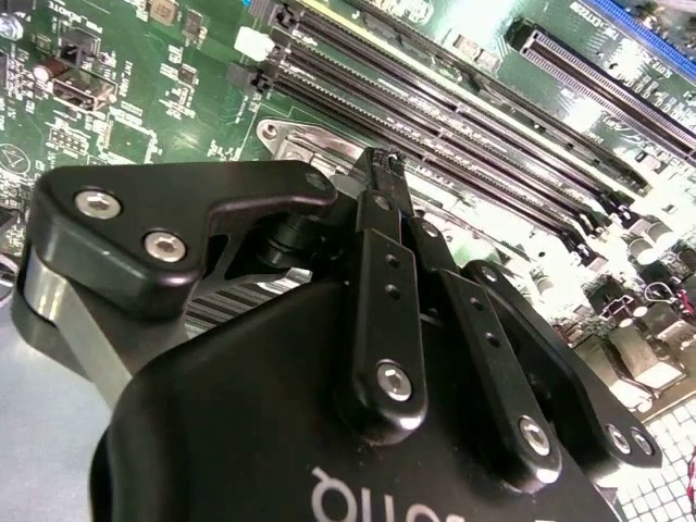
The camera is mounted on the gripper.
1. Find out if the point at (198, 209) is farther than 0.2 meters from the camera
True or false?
False.
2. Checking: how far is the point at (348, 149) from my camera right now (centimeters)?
Approximately 15.8 centimeters.
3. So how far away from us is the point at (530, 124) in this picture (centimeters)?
Approximately 15.2 centimeters.
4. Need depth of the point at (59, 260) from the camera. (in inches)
Approximately 2.8 inches.
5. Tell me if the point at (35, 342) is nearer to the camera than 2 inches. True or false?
False.
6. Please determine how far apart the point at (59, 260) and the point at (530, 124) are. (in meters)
Approximately 0.147 meters.
